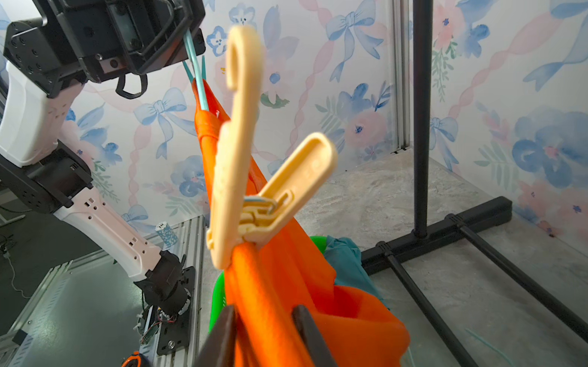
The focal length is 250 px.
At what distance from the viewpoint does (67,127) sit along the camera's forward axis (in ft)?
1.99

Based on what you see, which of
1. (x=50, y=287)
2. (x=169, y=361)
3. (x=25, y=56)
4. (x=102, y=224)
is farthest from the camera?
(x=50, y=287)

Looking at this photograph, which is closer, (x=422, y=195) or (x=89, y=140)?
(x=422, y=195)

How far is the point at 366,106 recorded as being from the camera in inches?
32.17

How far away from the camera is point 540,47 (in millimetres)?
454

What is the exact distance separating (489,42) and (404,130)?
34.7cm

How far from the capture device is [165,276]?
513mm

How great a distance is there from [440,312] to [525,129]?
36.3 centimetres

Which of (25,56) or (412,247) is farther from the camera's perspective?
(412,247)

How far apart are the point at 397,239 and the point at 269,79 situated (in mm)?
491

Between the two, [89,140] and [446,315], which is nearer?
[446,315]

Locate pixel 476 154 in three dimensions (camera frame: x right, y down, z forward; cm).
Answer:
(43.3, -6.7, 65.2)

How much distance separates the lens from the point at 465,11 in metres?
0.55

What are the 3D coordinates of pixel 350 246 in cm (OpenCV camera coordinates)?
(10.2, 11.0, 48.9)

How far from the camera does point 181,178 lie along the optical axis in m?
0.77

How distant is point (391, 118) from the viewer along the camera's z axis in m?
0.86

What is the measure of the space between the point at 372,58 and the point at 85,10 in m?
0.73

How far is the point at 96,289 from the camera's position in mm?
700

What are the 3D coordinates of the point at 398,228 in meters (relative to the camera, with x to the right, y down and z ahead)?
(0.239, 0.098, 0.620)

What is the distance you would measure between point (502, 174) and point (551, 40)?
259 mm

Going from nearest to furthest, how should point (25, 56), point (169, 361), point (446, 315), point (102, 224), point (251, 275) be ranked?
point (251, 275) < point (25, 56) < point (102, 224) < point (446, 315) < point (169, 361)

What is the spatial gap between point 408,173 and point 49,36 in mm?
787

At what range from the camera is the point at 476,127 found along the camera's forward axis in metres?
0.62
